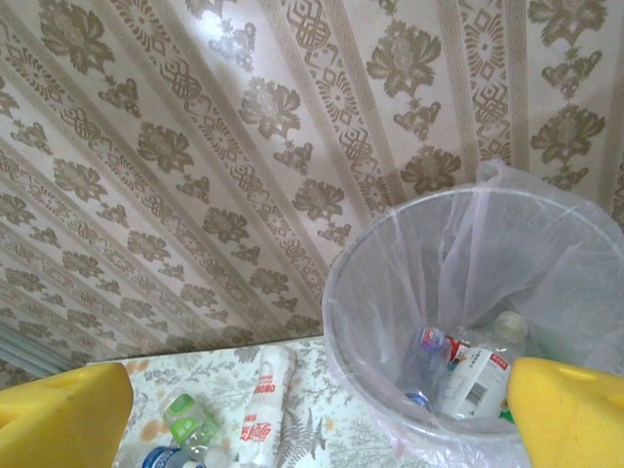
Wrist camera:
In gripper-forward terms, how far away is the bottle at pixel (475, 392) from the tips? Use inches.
9.8 inches

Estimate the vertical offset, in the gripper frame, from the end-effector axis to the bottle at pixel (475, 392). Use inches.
11.1 inches down

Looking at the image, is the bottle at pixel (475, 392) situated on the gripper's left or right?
right

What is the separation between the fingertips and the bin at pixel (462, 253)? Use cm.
42.1 centimetres

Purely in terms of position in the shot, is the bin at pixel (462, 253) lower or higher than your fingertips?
higher

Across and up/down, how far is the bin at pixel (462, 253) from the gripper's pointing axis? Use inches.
7.3 inches right / 5.9 inches down

